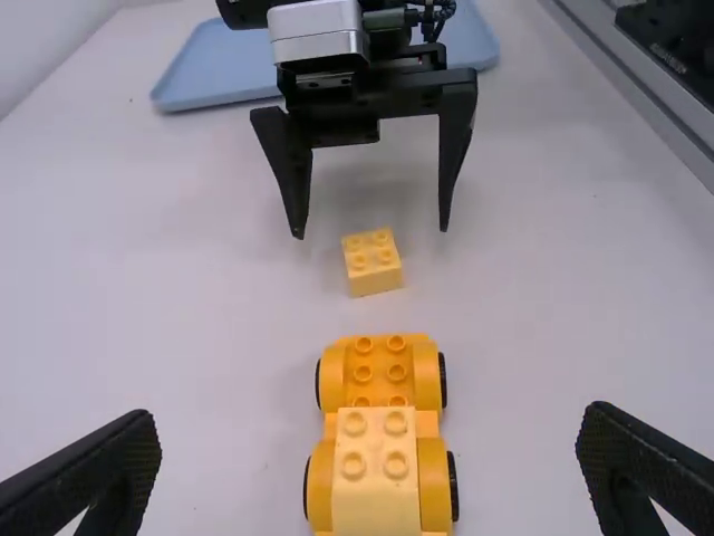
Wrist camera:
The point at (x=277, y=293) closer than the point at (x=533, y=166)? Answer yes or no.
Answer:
Yes.
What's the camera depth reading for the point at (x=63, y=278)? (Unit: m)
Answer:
0.313
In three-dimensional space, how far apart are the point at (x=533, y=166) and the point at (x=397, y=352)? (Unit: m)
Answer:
0.206
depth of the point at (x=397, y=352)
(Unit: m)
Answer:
0.210
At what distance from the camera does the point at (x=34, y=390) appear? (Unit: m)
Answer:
0.250
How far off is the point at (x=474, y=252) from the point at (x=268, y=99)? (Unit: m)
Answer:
0.301
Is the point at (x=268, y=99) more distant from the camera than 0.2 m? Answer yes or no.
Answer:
Yes.
